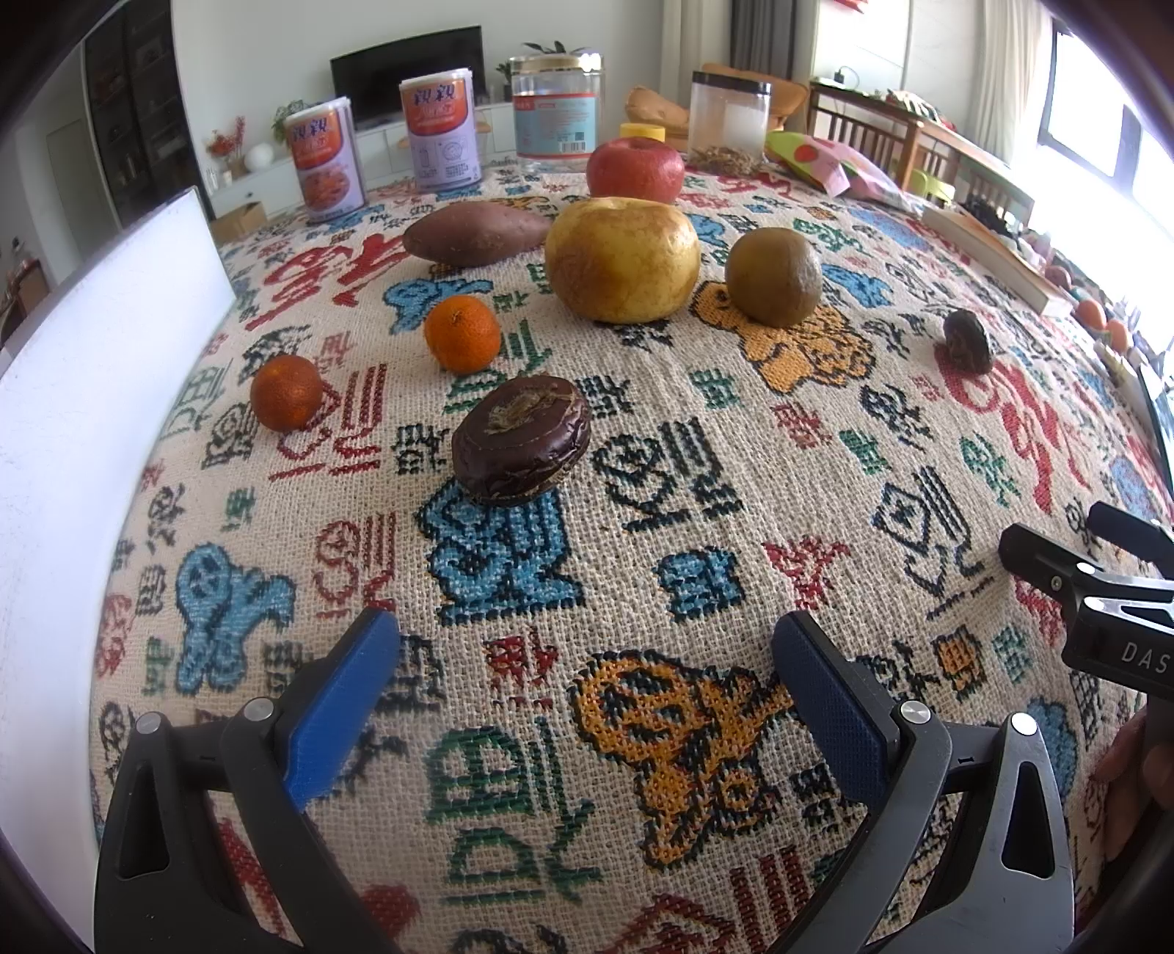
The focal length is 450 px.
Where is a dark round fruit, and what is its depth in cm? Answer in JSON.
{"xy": [527, 432], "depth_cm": 11.8}
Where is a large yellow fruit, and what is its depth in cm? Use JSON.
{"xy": [621, 260], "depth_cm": 15.4}
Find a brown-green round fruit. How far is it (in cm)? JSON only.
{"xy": [772, 266], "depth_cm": 16.7}
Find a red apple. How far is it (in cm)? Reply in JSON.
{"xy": [637, 166], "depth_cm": 23.2}
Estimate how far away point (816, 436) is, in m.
0.149
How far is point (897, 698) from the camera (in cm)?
9.3
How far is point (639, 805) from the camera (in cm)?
8.4
